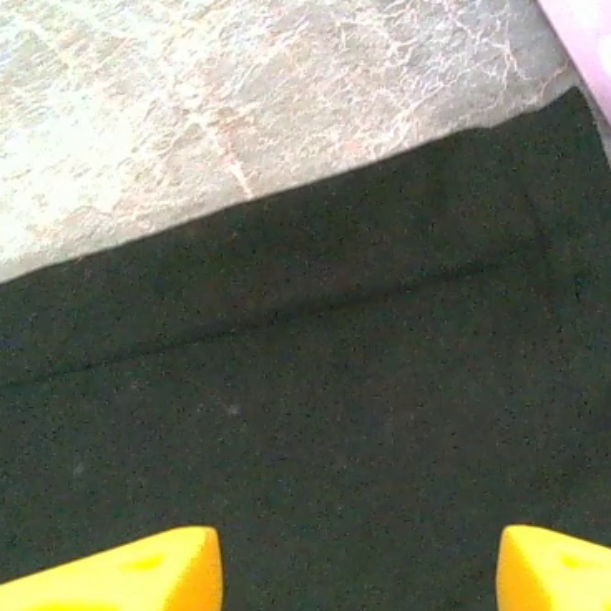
Question: Does the black cloth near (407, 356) appear on the left or right relative to the tool tip?
Answer: Right

Question: What's the distance to the black cloth from the camera position in meters?
Answer: 0.160 m

